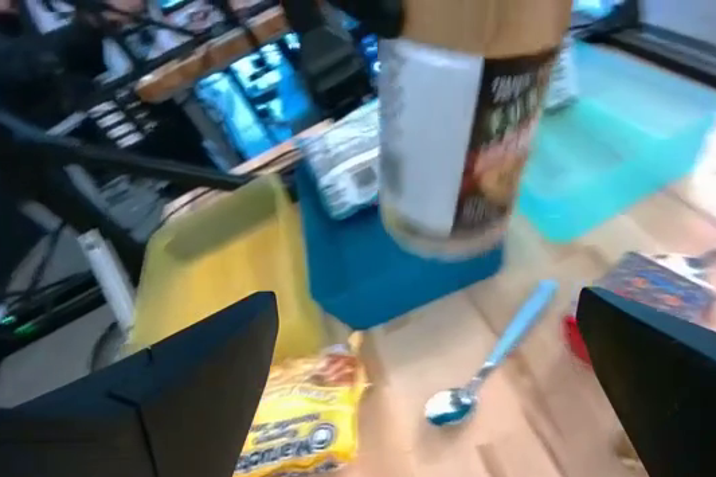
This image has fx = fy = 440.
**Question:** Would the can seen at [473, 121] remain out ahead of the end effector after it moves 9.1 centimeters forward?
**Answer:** no

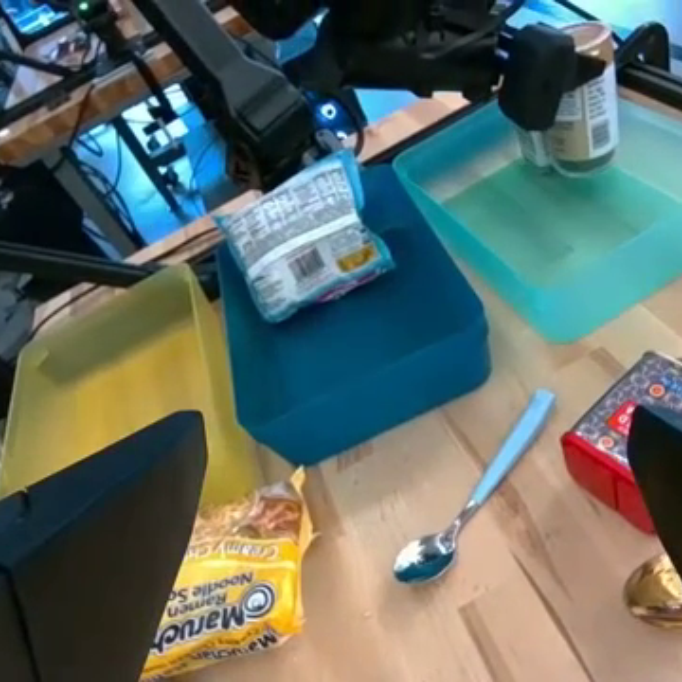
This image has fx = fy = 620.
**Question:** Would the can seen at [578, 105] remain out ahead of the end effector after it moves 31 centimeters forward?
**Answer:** yes

